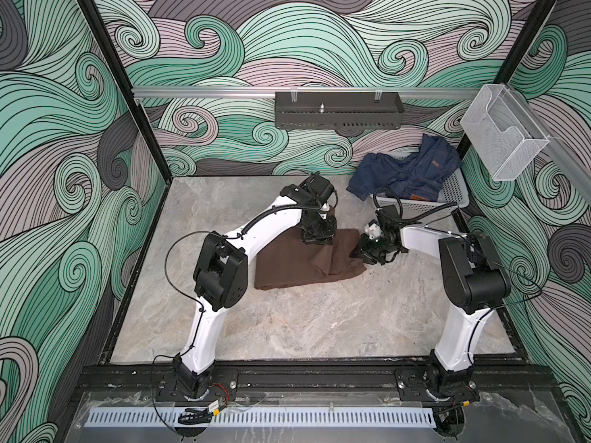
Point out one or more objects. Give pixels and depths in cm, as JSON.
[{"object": "black base rail", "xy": [103, 379], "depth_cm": 76.2}, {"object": "navy blue trousers", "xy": [436, 157], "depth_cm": 114.2}, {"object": "white slotted cable duct", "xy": [409, 417], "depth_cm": 71.5}]
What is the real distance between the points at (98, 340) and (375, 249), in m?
0.844
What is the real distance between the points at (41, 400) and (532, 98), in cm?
146.2
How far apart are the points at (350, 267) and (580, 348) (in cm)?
57.6
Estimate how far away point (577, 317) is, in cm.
71.5
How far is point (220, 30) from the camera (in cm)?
85.5
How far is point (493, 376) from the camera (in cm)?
77.9
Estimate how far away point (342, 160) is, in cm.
124.7
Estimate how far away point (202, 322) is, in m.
0.585
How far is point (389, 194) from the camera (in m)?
1.172
